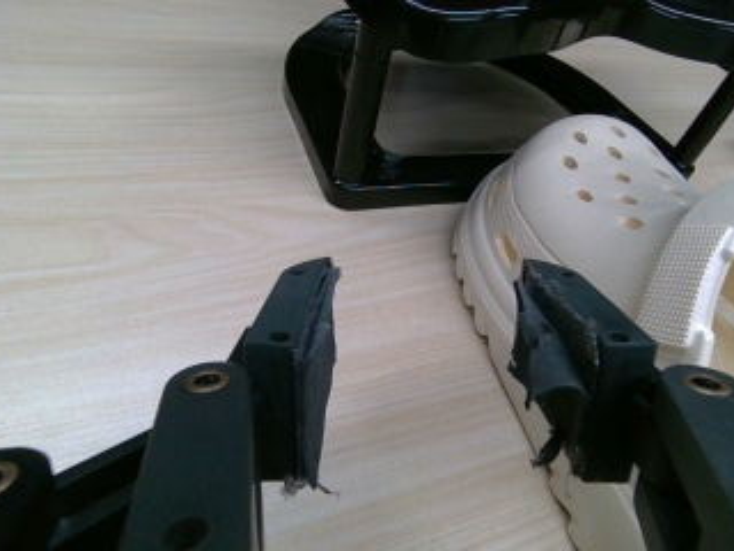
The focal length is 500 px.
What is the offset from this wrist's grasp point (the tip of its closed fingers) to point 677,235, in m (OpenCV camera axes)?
(0.079, -0.020, 0.031)

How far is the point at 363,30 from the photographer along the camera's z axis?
0.672 feet

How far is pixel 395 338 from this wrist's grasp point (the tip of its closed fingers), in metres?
0.102

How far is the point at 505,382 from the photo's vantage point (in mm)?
203

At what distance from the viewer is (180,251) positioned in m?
0.224

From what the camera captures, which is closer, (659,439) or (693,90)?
(659,439)

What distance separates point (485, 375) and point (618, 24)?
182 millimetres

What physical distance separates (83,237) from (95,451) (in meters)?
0.100

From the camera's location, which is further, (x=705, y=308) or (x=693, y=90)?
(x=693, y=90)

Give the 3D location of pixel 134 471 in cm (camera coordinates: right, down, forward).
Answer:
(-3.2, 2.7, 6.9)

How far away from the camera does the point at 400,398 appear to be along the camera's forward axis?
0.193 meters

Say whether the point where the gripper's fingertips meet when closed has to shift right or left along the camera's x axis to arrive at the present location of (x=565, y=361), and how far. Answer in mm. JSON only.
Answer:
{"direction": "right", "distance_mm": 19}

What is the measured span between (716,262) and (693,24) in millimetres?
174

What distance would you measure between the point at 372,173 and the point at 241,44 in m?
0.184

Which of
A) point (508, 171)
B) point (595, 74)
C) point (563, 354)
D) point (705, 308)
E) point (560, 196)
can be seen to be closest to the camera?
point (563, 354)

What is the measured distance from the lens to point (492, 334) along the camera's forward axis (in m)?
0.210

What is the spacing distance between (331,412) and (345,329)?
38 millimetres

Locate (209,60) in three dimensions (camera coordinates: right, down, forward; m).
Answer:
(-0.107, -0.147, 0.344)

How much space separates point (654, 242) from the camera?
0.165m

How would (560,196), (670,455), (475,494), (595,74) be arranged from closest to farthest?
(670,455), (475,494), (560,196), (595,74)

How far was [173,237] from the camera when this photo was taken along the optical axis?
0.229 m

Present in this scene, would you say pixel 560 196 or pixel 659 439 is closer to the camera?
pixel 659 439

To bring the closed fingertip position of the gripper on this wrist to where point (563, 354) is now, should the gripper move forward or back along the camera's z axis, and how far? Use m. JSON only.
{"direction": "back", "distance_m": 0.030}

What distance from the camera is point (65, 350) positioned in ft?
0.602

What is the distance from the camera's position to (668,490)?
6.7cm

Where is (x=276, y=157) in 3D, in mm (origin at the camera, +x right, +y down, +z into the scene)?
(-51, -67, 284)

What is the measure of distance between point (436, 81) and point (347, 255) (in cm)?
21.5
